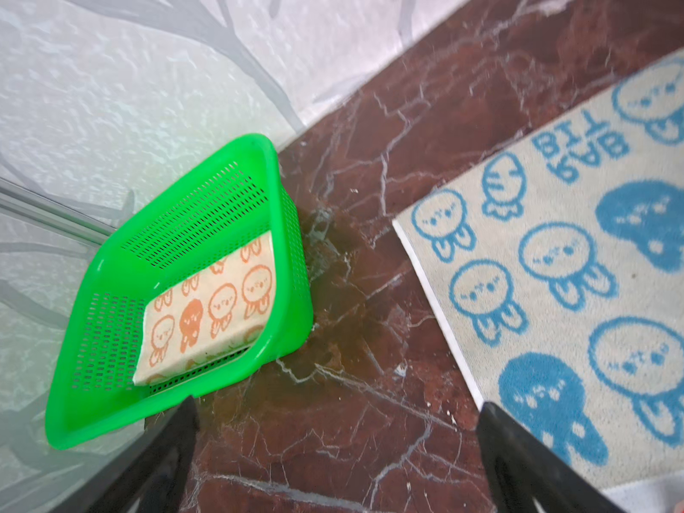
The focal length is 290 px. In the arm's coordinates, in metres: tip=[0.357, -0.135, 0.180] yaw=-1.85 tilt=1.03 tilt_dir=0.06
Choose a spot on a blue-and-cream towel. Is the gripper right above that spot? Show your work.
Blue-and-cream towel: pixel (578, 252)
Going straight down, the gripper lands at: (440, 416)
Error right in the image ≈ 0.122 m
Error up in the image ≈ 0.105 m
Image right, in the arm's axes = (cos(yaw), sin(yaw)) = (cos(-1.85), sin(-1.85)) = (-0.276, -0.961)
Image up, in the arm's axes = (-sin(yaw), cos(yaw)) = (0.961, -0.276)
Move = error right × image right + error up × image up = 0.122 × (-0.276, -0.961) + 0.105 × (0.961, -0.276) = (0.067, -0.146) m
Goal = tip + move = (0.357, -0.135) + (0.067, -0.146) = (0.424, -0.281) m
Distance to move = √(0.067² + (-0.146)²) = 0.161 m
Lined up (within 0.02 m)? 0.161 ≥ 0.02, so no
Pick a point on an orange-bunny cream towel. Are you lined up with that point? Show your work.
Orange-bunny cream towel: pixel (207, 317)
Going straight down, the gripper lands at: (440, 416)
Error right in the image ≈ -0.274 m
Error up in the image ≈ 0.109 m
Image right, in the arm's axes = (cos(yaw), sin(yaw)) = (cos(-1.85), sin(-1.85)) = (-0.276, -0.961)
Image up, in the arm's axes = (-sin(yaw), cos(yaw)) = (0.961, -0.276)
Move = error right × image right + error up × image up = -0.274 × (-0.276, -0.961) + 0.109 × (0.961, -0.276) = (0.180, 0.233) m
Goal = tip + move = (0.357, -0.135) + (0.180, 0.233) = (0.537, 0.098) m
Distance to move = √(0.180² + 0.233²) = 0.294 m
Lined up (within 0.02 m)? 0.294 ≥ 0.02, so no
